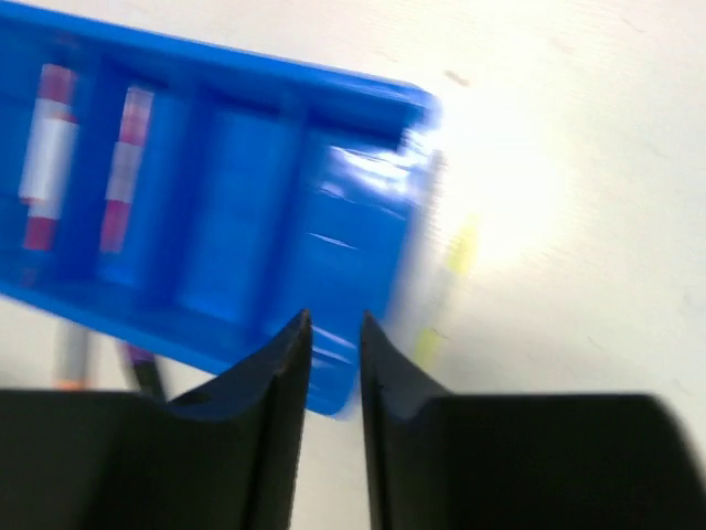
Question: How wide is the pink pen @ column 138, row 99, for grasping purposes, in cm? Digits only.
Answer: 2.2

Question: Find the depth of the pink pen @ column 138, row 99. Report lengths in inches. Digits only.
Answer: 14.4

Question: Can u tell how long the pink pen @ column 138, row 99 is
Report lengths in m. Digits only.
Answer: 0.141

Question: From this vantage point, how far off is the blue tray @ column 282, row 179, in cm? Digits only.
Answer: 34.4

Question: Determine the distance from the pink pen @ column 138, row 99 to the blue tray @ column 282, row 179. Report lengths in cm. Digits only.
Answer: 14.8

